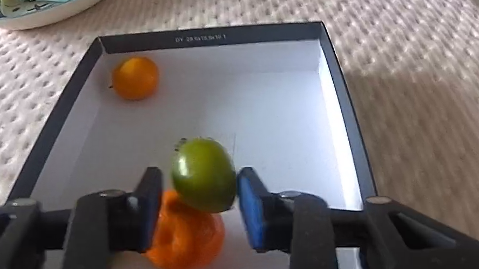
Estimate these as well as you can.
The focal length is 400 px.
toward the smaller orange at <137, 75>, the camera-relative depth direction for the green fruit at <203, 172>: farther
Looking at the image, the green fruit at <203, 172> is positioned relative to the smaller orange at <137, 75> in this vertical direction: down.
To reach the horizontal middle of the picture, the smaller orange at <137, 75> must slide right.
